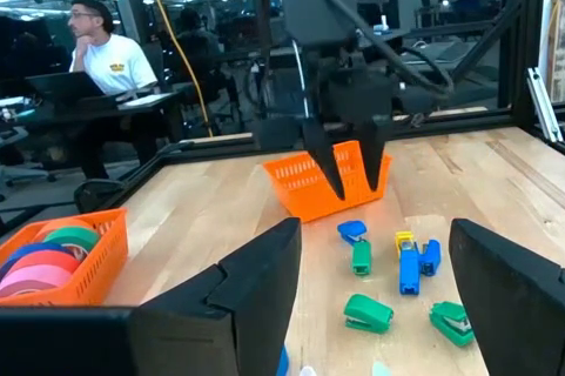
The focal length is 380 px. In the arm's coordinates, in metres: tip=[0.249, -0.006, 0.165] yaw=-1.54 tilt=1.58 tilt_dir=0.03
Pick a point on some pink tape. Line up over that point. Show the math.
Pink tape: pixel (45, 276)
Where the gripper would land: below the picture
Offset right in the picture: about -0.289 m
Offset up in the picture: about 0.190 m
Picture right, in the arm's axes = (cos(yaw), sin(yaw)) = (cos(-1.54), sin(-1.54)) = (0.031, -1.000)
Picture up, in the arm's axes = (-sin(yaw), cos(yaw)) = (1.000, 0.031)
Move = offset right * picture right + offset up * picture up = -0.289 * (0.031, -1.000) + 0.190 * (1.000, 0.031) = (0.181, 0.295) m
New position = tip + move = (0.249, -0.006) + (0.181, 0.295) = (0.430, 0.289) m
Distance to move = sqrt(0.181^2 + 0.295^2) = 0.346 m
Lined up to begin with (within 0.02 m)? 0.346 >= 0.02, so no
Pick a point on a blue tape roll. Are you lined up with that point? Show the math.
Blue tape roll: pixel (28, 248)
Where the gripper would land: below the picture
Offset right in the picture: about -0.336 m
Offset up in the picture: about 0.232 m
Picture right, in the arm's axes = (cos(yaw), sin(yaw)) = (cos(-1.54), sin(-1.54)) = (0.031, -1.000)
Picture up, in the arm's axes = (-sin(yaw), cos(yaw)) = (1.000, 0.031)
Move = offset right * picture right + offset up * picture up = -0.336 * (0.031, -1.000) + 0.232 * (1.000, 0.031) = (0.222, 0.343) m
New position = tip + move = (0.249, -0.006) + (0.222, 0.343) = (0.471, 0.337) m
Distance to move = sqrt(0.222^2 + 0.343^2) = 0.409 m
Lined up (within 0.02 m)? 0.409 >= 0.02, so no
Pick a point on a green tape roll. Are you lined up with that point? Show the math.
Green tape roll: pixel (75, 239)
Where the gripper would land: below the picture
Offset right in the picture: about -0.306 m
Offset up in the picture: about 0.258 m
Picture right, in the arm's axes = (cos(yaw), sin(yaw)) = (cos(-1.54), sin(-1.54)) = (0.031, -1.000)
Picture up, in the arm's axes = (-sin(yaw), cos(yaw)) = (1.000, 0.031)
Move = offset right * picture right + offset up * picture up = -0.306 * (0.031, -1.000) + 0.258 * (1.000, 0.031) = (0.249, 0.314) m
New position = tip + move = (0.249, -0.006) + (0.249, 0.314) = (0.498, 0.308) m
Distance to move = sqrt(0.249^2 + 0.314^2) = 0.401 m
Lined up (within 0.02 m)? 0.401 >= 0.02, so no
